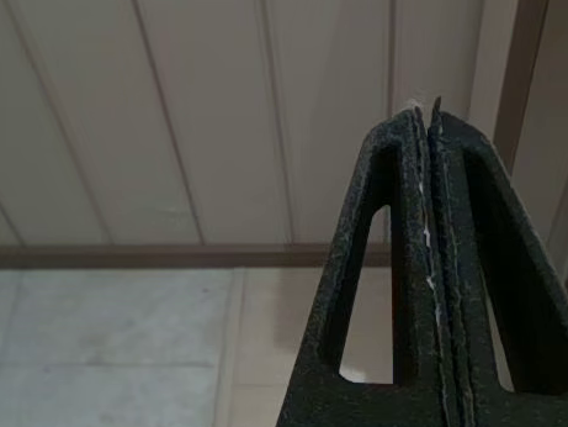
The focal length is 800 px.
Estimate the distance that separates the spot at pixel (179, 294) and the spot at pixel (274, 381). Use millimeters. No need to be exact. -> 164
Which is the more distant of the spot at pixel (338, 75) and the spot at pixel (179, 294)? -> spot at pixel (179, 294)
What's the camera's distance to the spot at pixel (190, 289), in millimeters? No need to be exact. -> 1046
